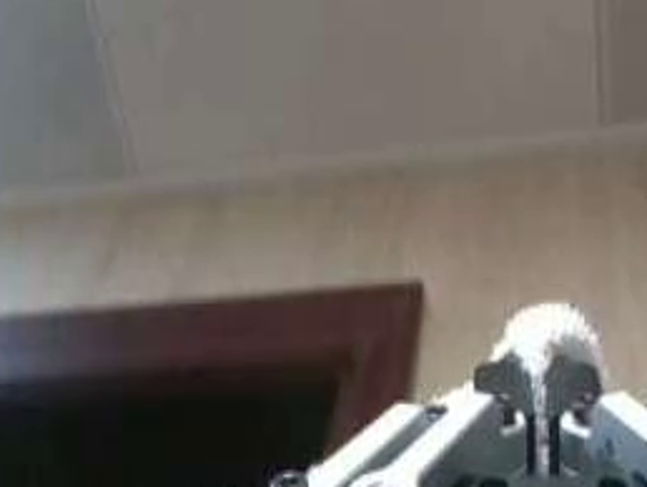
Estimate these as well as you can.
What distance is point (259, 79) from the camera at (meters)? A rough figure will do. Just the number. 1.03
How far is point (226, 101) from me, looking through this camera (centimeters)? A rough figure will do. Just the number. 105
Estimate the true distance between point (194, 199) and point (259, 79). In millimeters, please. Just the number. 153
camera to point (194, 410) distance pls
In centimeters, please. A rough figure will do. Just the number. 84
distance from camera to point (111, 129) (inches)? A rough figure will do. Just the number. 44
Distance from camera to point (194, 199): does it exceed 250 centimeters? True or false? false
